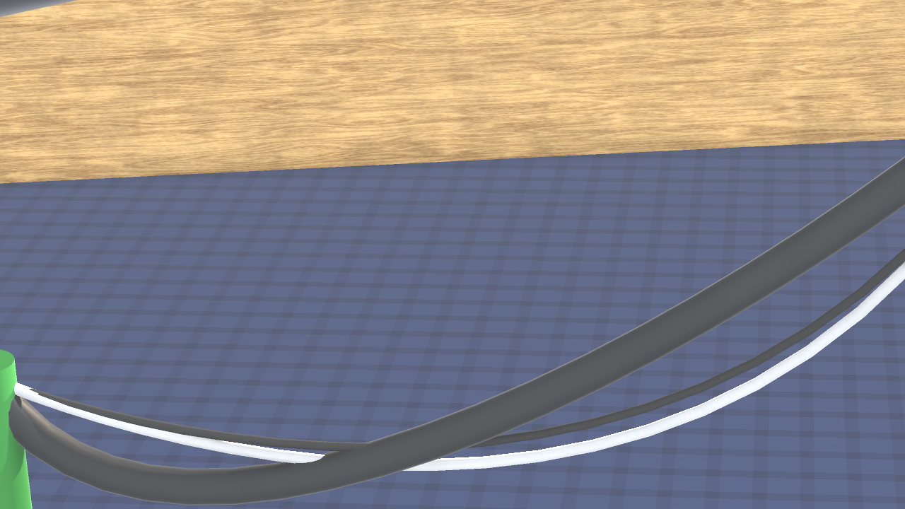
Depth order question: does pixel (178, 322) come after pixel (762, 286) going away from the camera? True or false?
true

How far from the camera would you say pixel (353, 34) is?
about 3.81 m

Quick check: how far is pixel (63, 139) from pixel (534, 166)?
about 0.77 m

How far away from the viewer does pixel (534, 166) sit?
about 3.86 m

